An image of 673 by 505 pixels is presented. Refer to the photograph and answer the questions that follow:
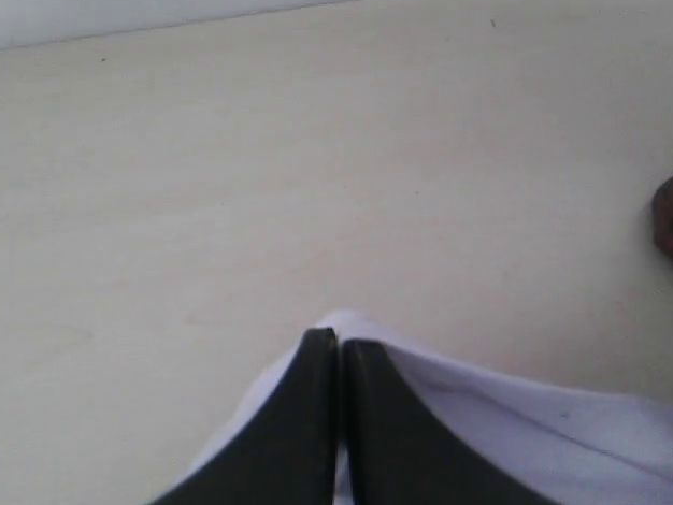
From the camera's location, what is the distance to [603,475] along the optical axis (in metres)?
0.171

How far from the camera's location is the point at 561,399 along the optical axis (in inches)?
7.11

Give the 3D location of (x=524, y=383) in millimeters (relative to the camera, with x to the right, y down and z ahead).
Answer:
(63, 44, 183)

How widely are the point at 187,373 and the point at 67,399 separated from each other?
39 mm

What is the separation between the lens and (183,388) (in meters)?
0.182

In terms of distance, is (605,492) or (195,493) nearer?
(195,493)

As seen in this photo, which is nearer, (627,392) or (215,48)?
(627,392)

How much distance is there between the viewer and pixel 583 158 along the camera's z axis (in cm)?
22.7

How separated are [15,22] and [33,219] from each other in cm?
9.8

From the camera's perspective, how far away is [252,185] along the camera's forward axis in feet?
0.710

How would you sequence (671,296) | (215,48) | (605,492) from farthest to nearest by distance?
(215,48), (671,296), (605,492)

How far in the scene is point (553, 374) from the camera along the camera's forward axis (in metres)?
0.187

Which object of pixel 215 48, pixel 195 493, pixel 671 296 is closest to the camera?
pixel 195 493

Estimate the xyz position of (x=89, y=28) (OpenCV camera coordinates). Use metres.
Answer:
(-0.115, -0.105, 0.245)

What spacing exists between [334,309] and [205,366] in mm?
49

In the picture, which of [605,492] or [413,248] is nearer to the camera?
[605,492]

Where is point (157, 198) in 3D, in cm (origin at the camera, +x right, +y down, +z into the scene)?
(-7.2, -2.2, 21.3)

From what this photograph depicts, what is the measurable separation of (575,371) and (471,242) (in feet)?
0.190

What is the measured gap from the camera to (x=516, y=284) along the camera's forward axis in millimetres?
201

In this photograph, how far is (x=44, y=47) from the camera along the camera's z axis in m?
0.244

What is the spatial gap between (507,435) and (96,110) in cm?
20.9

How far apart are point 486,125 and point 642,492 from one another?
0.148m

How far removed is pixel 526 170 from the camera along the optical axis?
0.732ft
